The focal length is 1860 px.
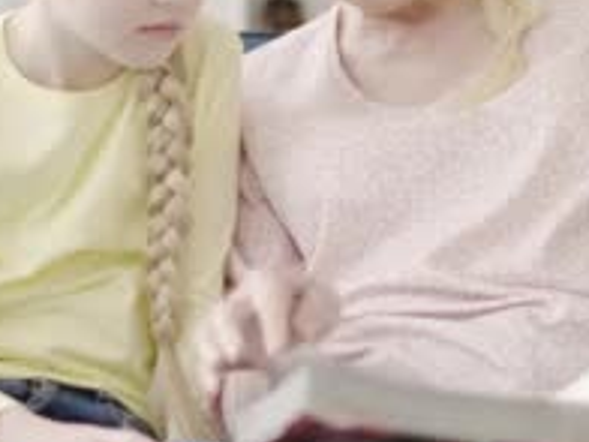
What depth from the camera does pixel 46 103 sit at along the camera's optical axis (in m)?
1.54

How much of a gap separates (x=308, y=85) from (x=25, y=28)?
247 millimetres

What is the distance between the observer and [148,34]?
4.85 feet

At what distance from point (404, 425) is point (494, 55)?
1.87 feet

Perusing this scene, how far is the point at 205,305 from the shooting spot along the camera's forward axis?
1499mm

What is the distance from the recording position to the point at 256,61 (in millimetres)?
1661

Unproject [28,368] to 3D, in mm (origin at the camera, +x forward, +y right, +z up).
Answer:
(1486, -212, -117)

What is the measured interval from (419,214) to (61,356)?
0.31m

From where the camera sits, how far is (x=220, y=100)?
1.56 m

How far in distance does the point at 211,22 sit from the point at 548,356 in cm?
45

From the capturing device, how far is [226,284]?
154 cm

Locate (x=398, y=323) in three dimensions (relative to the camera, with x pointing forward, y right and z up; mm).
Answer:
(1442, 80, -79)

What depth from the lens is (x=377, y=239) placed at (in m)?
1.50

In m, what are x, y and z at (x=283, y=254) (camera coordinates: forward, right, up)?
(1.56, -0.01, -0.03)

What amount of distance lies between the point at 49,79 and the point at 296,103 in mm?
210

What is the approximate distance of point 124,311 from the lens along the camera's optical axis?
151cm

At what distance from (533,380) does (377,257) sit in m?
0.18

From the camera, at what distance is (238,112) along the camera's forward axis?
1.58 metres
